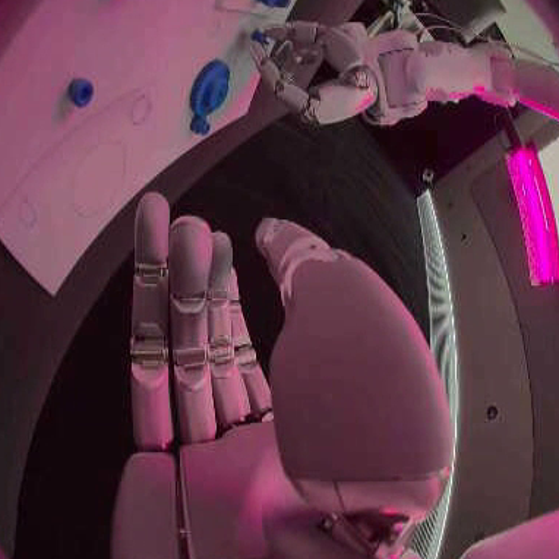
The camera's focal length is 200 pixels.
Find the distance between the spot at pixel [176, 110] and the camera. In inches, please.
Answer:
Roughly 6.8 inches from the viewpoint.
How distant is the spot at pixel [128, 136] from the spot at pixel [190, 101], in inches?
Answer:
Roughly 3.4 inches.
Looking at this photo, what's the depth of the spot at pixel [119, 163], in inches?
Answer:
Somewhere near 5.5 inches.
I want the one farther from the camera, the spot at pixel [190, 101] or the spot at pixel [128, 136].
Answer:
The spot at pixel [190, 101], I'd say.
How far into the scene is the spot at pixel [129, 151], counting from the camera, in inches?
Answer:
Around 5.7 inches.
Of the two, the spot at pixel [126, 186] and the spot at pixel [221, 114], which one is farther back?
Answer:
The spot at pixel [221, 114], I'd say.
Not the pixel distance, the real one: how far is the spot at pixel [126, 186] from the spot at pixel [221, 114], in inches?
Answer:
It comes to 7.0 inches.
